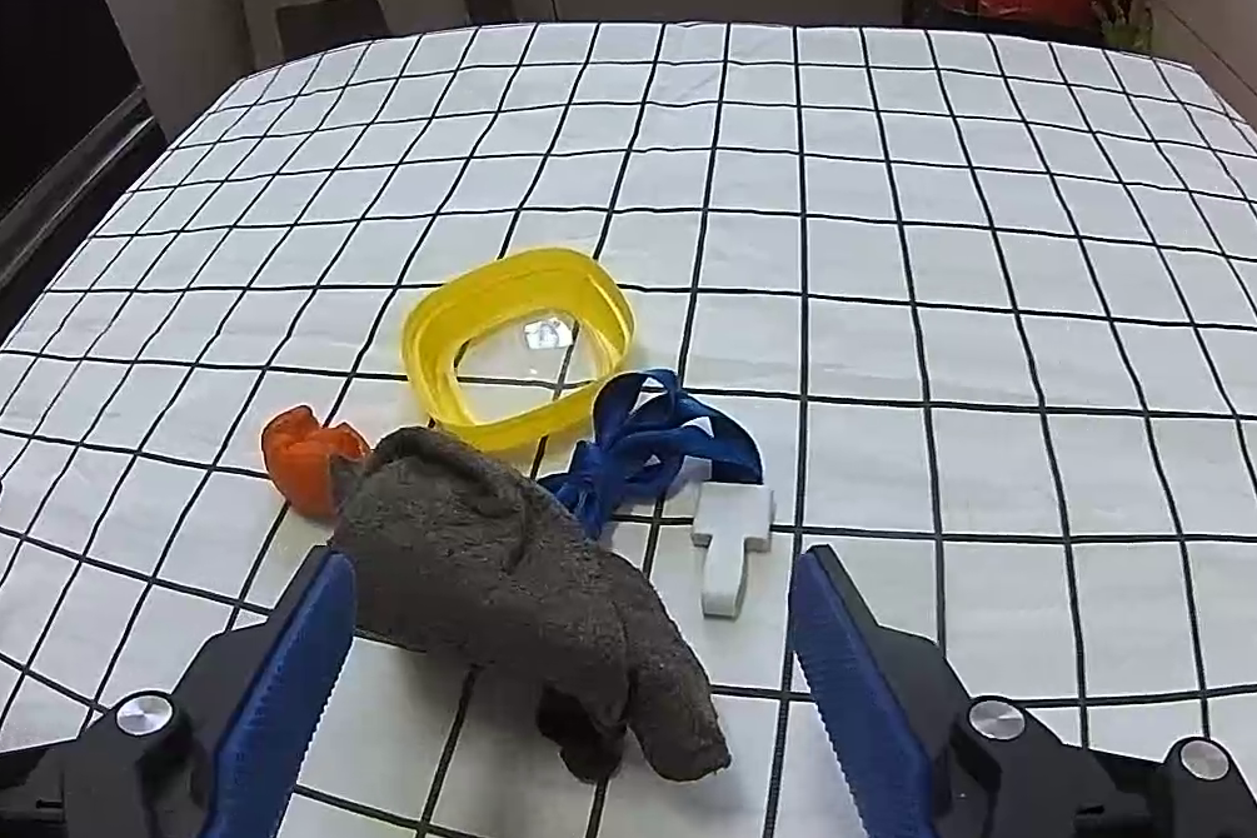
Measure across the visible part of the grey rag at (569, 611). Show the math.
Real size ≈ 7.7 cm
Edges: (340, 499), (707, 679)
Apparent size = √((707 - 340)² + (679 - 499)²) = 409 px
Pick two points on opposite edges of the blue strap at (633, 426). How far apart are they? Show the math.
Real size ≈ 3.6 cm
Edges: (615, 377), (661, 502)
Apparent size = √((661 - 615)² + (502 - 377)²) = 133 px
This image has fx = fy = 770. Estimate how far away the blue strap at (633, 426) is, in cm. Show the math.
Distance from the camera = focal length · real size / apparent size = 770 · 3.6 / 133 = 20.8 cm
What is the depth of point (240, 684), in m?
0.079
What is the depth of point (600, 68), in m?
0.394
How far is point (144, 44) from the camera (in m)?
0.720
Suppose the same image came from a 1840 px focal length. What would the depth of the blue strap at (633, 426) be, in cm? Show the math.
Distance from the camera = focal length · real size / apparent size = 1840 · 3.6 / 133 = 49.8 cm
